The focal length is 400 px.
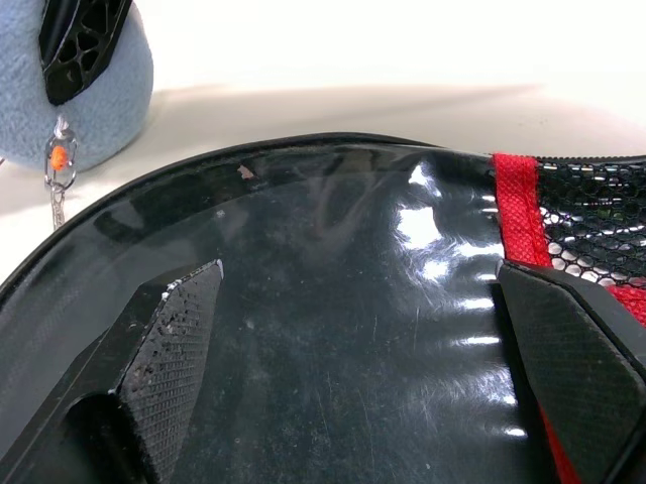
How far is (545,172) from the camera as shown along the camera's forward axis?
0.118 m

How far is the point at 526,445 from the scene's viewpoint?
87 mm

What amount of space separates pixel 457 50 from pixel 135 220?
0.170 meters

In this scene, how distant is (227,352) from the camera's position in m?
0.105

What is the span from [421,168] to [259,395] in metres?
0.085

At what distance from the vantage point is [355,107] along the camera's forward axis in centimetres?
17.8

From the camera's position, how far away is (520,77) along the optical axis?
0.176 m

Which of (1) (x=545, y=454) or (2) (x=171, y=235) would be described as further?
(2) (x=171, y=235)

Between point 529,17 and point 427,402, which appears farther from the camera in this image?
point 529,17

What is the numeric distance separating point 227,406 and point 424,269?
0.206 feet

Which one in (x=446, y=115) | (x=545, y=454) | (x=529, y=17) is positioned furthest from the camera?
(x=529, y=17)

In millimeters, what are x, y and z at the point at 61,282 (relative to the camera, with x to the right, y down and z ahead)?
(-80, 11, 119)

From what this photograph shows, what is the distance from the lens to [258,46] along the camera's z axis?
22.7cm

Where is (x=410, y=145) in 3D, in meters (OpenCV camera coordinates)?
(0.029, -0.034, 0.135)

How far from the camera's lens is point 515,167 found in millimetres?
120

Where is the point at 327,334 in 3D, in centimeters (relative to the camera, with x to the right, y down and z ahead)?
(0.1, 2.3, 10.3)

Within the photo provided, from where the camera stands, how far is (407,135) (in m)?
0.161

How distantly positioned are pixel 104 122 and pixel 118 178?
0.031m

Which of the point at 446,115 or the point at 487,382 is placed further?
the point at 446,115

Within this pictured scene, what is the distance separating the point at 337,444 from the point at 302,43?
0.208 metres

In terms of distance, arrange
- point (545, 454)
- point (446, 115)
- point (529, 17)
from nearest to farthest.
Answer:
point (545, 454)
point (446, 115)
point (529, 17)

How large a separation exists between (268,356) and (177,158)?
0.337ft

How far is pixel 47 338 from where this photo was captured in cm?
11.3
